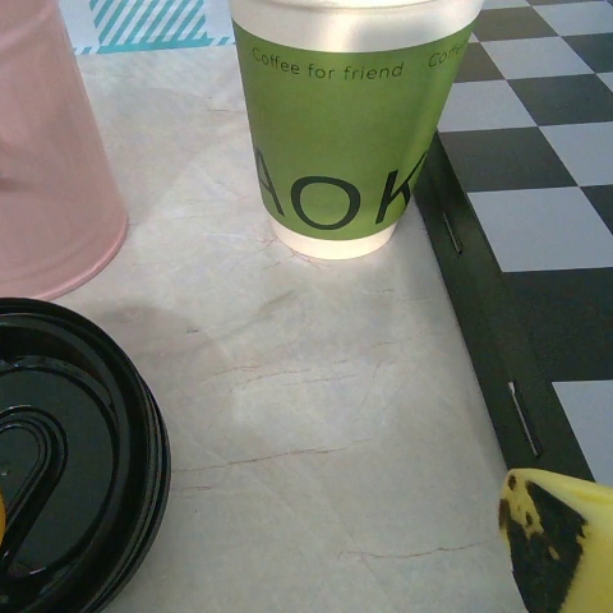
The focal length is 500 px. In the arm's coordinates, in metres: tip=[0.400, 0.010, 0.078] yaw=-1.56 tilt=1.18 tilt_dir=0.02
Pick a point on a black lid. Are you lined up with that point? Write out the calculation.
Black lid: at (10, 388)
Where the gripper would land, going straight down: (261, 585)
Error right in the picture ≈ -0.073 m
Error up in the picture ≈ 0.047 m
Picture right, in the arm's axes = (cos(yaw), sin(yaw)) = (cos(-1.56), sin(-1.56)) = (0.011, -1.000)
Picture up, in the arm's axes = (-sin(yaw), cos(yaw)) = (1.000, 0.011)
Move = error right * picture right + error up * picture up = -0.073 * (0.011, -1.000) + 0.047 * (1.000, 0.011) = (0.046, 0.074) m
Target = tip + move = (0.400, 0.010) + (0.046, 0.074) = (0.446, 0.084) m
Distance to move = sqrt(0.046^2 + 0.074^2) = 0.087 m
Lined up (within 0.02 m)? 0.087 >= 0.02, so no
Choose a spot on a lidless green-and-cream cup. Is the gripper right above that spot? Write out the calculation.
Lidless green-and-cream cup: at (348, 79)
Where the gripper would land, going straight down: (261, 585)
Error right in the picture ≈ 0.033 m
Error up in the picture ≈ 0.115 m
Picture right, in the arm's axes = (cos(yaw), sin(yaw)) = (cos(-1.56), sin(-1.56)) = (0.011, -1.000)
Picture up, in the arm's axes = (-sin(yaw), cos(yaw)) = (1.000, 0.011)
Move = error right * picture right + error up * picture up = 0.033 * (0.011, -1.000) + 0.115 * (1.000, 0.011) = (0.115, -0.032) m
Target = tip + move = (0.400, 0.010) + (0.115, -0.032) = (0.515, -0.022) m
Distance to move = sqrt(0.115^2 + (-0.032)^2) = 0.119 m
Lined up (within 0.02 m)? 0.119 >= 0.02, so no
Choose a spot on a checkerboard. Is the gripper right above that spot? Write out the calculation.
Checkerboard: at (547, 130)
Where the gripper would land, going straight down: (261, 585)
Error right in the picture ≈ 0.123 m
Error up in the picture ≈ 0.152 m
Picture right, in the arm's axes = (cos(yaw), sin(yaw)) = (cos(-1.56), sin(-1.56)) = (0.011, -1.000)
Picture up, in the arm's axes = (-sin(yaw), cos(yaw)) = (1.000, 0.011)
Move = error right * picture right + error up * picture up = 0.123 * (0.011, -1.000) + 0.152 * (1.000, 0.011) = (0.153, -0.121) m
Target = tip + move = (0.400, 0.010) + (0.153, -0.121) = (0.553, -0.111) m
Distance to move = sqrt(0.153^2 + (-0.121)^2) = 0.195 m
Lined up (within 0.02 m)? 0.195 >= 0.02, so no
